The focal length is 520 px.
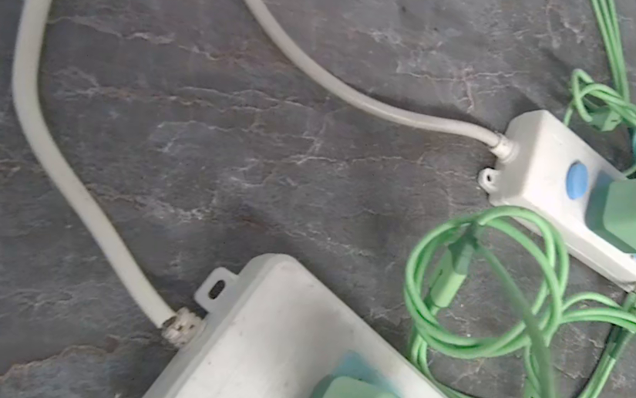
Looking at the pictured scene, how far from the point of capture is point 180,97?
22.1 cm

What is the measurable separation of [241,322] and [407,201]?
105 mm

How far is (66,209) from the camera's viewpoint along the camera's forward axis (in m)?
0.203

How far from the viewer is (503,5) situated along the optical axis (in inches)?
11.63

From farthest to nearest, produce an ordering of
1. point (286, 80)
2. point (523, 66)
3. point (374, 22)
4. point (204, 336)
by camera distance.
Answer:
point (523, 66)
point (374, 22)
point (286, 80)
point (204, 336)

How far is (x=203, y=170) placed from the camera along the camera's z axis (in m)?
0.221

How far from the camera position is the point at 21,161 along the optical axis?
0.199 m

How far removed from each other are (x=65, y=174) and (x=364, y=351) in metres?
0.119

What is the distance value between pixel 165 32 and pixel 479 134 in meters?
0.148

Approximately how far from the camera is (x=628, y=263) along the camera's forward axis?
0.277 m

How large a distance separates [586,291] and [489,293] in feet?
0.272

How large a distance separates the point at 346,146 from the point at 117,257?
0.103m

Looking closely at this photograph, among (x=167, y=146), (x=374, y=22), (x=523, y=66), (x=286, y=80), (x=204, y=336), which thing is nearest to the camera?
(x=204, y=336)

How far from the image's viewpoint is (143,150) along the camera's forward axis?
8.41 inches

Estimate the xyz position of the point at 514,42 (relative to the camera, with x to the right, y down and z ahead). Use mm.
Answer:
(119, -89, 296)

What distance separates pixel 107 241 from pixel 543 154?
0.656ft

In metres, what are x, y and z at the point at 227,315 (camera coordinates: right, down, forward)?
(-0.029, 0.037, 0.188)

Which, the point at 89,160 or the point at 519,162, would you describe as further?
the point at 519,162

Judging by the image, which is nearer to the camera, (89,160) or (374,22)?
(89,160)

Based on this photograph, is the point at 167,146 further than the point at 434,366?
No

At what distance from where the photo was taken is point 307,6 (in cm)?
24.6

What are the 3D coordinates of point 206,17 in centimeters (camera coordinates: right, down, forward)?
(-4.2, -6.9, 22.8)

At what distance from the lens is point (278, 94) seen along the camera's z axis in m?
0.235
